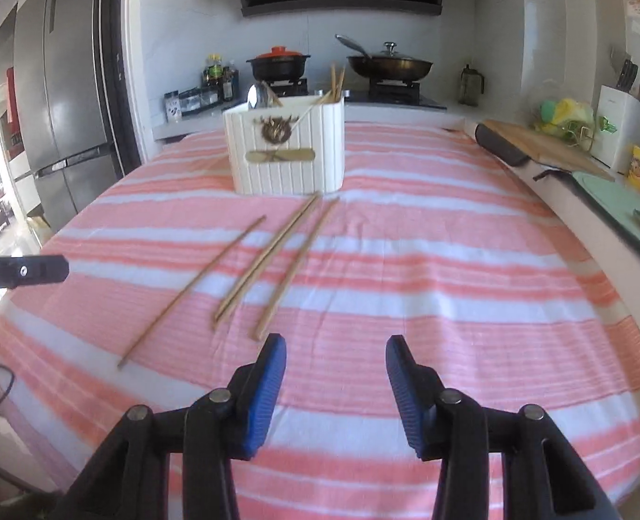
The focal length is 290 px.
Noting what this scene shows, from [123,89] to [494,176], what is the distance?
3.565 feet

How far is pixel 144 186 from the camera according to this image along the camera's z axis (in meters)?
0.480

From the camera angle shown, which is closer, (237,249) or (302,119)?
(237,249)

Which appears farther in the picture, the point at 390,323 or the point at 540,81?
the point at 540,81

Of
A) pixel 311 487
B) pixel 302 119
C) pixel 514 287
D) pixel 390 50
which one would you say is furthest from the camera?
pixel 390 50

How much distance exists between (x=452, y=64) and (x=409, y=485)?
1.491 meters

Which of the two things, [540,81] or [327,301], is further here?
[540,81]

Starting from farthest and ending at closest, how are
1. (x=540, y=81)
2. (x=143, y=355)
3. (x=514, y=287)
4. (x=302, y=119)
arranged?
1. (x=540, y=81)
2. (x=302, y=119)
3. (x=514, y=287)
4. (x=143, y=355)

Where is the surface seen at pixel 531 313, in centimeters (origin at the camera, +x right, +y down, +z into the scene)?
(18.8, 4.7, 20.3)

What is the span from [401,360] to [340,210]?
275 mm

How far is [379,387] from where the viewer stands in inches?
6.68

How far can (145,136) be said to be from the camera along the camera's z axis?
0.802m

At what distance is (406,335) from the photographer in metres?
0.203

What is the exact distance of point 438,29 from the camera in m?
0.924

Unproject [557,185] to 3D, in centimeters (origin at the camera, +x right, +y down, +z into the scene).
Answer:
(35.2, -11.4, 31.0)

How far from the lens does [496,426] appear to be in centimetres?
6.2

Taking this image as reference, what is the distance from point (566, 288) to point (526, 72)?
34.22 inches

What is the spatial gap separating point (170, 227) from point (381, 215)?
277 mm

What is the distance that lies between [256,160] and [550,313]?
1.286ft

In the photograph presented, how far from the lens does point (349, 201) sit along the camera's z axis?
0.372 metres

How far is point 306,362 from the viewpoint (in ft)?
0.621

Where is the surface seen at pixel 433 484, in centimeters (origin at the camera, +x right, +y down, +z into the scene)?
(6.0, 12.2, 11.2)

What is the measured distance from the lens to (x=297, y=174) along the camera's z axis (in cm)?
37.7
